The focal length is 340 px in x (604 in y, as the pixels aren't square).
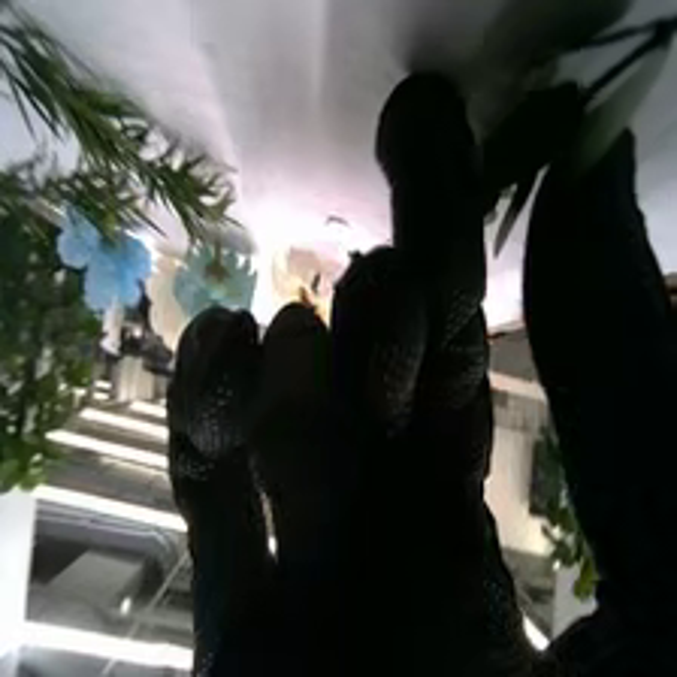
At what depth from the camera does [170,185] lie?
0.413ft

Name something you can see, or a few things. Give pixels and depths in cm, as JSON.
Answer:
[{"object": "blue flower", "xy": [110, 270], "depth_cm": 20.2}]

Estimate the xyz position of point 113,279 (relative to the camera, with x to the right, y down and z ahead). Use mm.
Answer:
(-137, -19, 203)

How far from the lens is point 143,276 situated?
21.3 cm

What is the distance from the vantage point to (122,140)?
0.11 metres

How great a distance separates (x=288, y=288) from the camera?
7.85 inches

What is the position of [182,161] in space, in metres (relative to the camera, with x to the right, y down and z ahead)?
(-0.063, -0.039, 0.135)

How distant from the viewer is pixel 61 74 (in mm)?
104

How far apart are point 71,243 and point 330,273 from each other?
0.15 meters

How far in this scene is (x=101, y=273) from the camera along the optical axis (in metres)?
0.20

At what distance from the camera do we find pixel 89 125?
109mm

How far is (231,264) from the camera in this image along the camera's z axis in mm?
199
